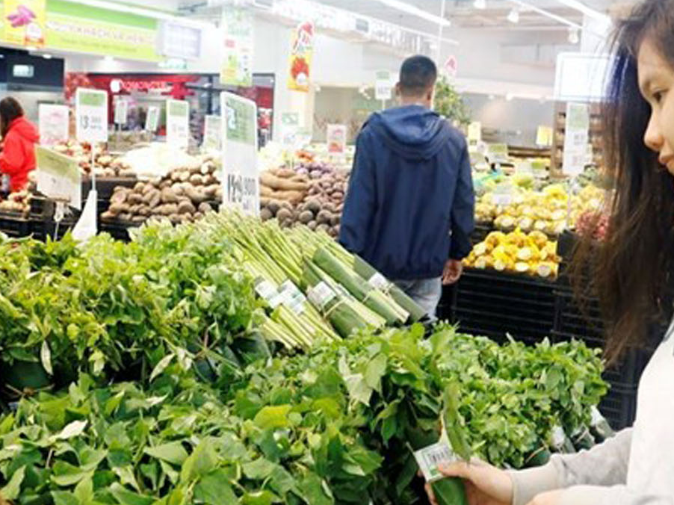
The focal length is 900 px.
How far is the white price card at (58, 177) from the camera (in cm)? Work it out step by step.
Endpoints: (38, 146), (80, 208)
Physical size: about 27.7 cm
Size in the image = sqrt((80 - 38)^2 + (208 - 146)^2) = 75 px
Distance = focal length * physical size / size in the image = 900 * 27.7 / 75 = 332.4 cm
